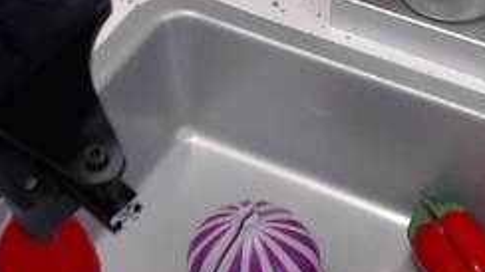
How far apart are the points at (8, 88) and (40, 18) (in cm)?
2.0
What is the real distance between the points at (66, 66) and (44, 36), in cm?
0.9
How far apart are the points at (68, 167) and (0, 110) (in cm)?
2.5
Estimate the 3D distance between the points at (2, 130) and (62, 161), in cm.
1.8
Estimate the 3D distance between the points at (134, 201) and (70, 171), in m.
0.023
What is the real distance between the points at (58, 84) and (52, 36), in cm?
1.2
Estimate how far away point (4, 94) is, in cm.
29.4
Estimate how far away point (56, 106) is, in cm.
29.1
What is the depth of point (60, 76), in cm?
29.5
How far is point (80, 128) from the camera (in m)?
0.287
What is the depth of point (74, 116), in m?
0.289
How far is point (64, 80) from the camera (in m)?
0.295
